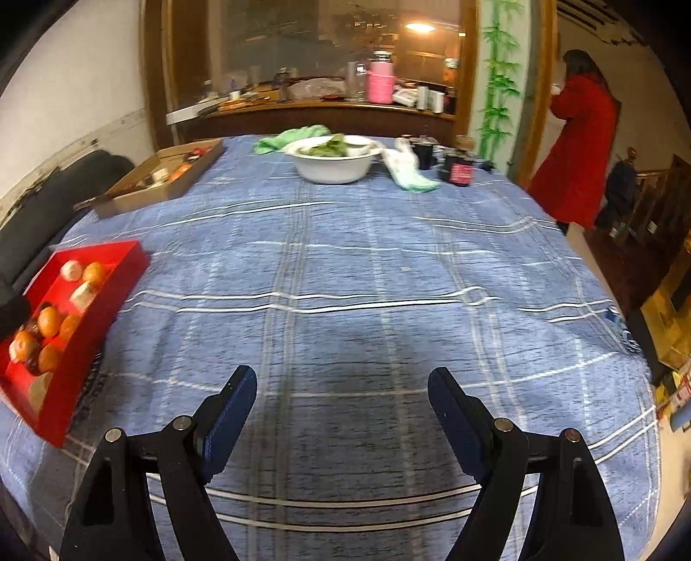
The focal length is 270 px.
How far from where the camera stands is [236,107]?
0.76 meters

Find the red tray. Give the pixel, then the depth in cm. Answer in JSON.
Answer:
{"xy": [129, 259], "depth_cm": 21.4}

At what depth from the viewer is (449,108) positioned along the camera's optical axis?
0.61 metres

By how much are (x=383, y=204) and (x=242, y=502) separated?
1.113 ft

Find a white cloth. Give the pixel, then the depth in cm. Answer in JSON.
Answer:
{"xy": [407, 170], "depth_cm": 37.8}

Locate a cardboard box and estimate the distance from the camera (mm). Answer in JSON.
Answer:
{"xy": [142, 196], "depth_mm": 331}

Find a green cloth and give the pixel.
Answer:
(294, 136)

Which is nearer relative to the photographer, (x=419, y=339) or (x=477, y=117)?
(x=419, y=339)

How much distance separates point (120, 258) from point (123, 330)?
12.3 centimetres

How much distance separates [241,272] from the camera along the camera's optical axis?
0.772 ft

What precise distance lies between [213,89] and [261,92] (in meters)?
0.40

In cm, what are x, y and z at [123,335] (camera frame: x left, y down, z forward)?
(19.8, 3.4, 17.8)

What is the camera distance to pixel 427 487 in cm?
11.4

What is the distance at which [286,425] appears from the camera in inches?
5.60

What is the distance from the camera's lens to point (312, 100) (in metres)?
0.73

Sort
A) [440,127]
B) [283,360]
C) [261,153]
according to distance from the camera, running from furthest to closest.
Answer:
[440,127] → [261,153] → [283,360]

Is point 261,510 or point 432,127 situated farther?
point 432,127

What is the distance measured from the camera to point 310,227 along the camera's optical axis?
0.934 ft

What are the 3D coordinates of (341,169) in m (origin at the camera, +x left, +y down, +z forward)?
(0.000, -0.181, 0.343)

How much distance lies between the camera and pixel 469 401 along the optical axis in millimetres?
80
